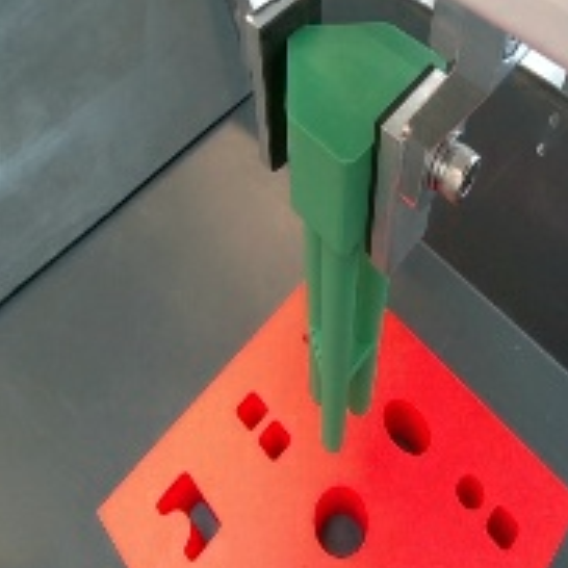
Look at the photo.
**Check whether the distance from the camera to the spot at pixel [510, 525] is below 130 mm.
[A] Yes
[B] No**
[B] No

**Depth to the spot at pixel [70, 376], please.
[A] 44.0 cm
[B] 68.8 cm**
[A] 44.0 cm

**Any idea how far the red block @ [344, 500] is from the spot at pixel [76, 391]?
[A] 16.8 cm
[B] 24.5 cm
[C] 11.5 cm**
[B] 24.5 cm

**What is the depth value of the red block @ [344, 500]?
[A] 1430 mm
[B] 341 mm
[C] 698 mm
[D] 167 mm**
[B] 341 mm

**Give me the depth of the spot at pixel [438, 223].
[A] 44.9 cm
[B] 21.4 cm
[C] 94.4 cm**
[A] 44.9 cm

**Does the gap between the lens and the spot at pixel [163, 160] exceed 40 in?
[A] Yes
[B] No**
[B] No

